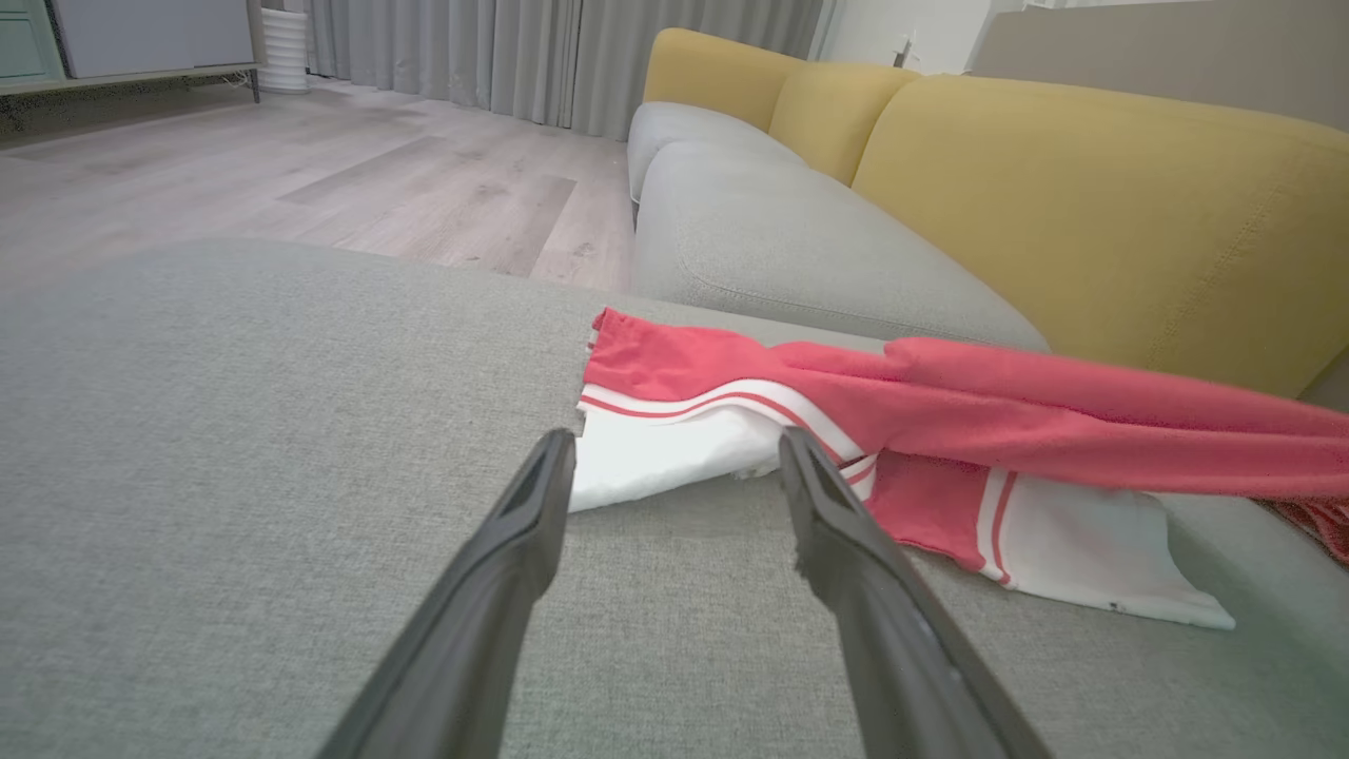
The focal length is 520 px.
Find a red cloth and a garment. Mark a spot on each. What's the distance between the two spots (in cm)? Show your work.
Red cloth: pixel (966, 407), depth ~ 22.2 cm
Garment: pixel (999, 446), depth ~ 21.9 cm
Gap in the image plane ~ 2.1 cm
Depth gap = 22.2 - 21.9 = 0.3 cm
Straight-line distance = sqrt(gap in the image plane**2 + depth gap**2) = sqrt(2.1**2 + 0.3**2) = 2.1 cm
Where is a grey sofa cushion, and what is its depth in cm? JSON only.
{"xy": [765, 244], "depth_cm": 68.5}
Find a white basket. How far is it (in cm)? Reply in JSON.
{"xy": [292, 82], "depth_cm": 249.7}
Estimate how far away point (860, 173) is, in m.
1.52
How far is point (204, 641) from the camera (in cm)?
14.4
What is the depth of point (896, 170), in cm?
131.4
